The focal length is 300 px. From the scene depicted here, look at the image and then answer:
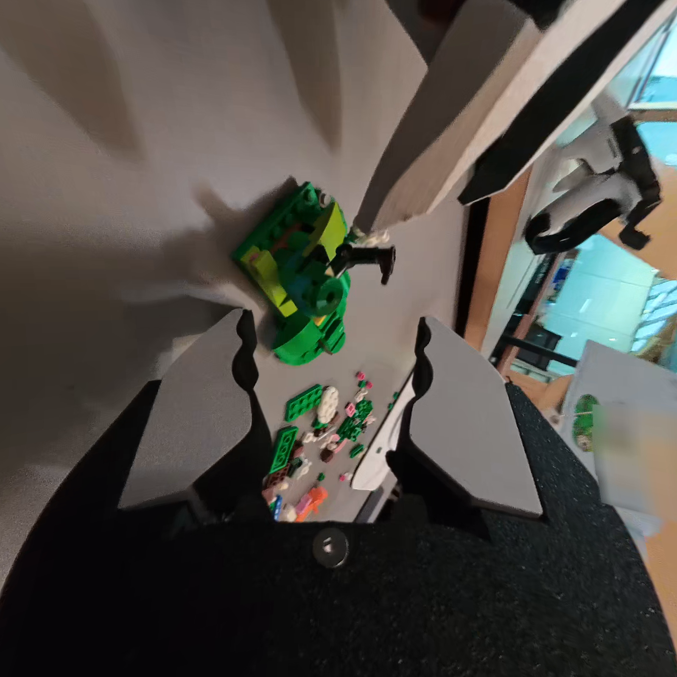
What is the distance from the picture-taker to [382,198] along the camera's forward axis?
0.084 metres

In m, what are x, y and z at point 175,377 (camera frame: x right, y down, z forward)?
(-0.047, 0.011, 0.088)

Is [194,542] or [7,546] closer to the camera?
[194,542]

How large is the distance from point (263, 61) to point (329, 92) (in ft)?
0.118

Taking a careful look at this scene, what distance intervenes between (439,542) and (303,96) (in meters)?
0.152

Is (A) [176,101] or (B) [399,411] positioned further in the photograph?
(B) [399,411]

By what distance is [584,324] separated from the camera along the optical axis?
4281 mm

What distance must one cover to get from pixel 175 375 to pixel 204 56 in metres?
0.096

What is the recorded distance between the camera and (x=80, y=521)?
55mm

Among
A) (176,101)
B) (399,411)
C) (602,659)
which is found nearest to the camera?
(602,659)

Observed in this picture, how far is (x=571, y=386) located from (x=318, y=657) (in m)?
0.451

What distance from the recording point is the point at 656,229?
678 mm

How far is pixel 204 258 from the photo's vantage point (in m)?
0.115

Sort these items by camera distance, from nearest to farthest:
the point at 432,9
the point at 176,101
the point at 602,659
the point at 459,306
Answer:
the point at 602,659 → the point at 432,9 → the point at 176,101 → the point at 459,306

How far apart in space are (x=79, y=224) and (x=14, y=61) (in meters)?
0.034

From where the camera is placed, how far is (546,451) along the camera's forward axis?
0.070m

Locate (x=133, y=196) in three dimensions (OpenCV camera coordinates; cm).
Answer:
(-6.1, -4.2, 9.0)

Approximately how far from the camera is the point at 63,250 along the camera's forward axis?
0.082m

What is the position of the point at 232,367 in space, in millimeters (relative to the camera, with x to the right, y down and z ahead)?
(-32, 9, 92)

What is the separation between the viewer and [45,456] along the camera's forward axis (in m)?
0.098

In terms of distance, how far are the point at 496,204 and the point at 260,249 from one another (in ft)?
0.982

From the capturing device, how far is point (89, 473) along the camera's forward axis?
0.063m

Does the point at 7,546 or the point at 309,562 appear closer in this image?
the point at 309,562
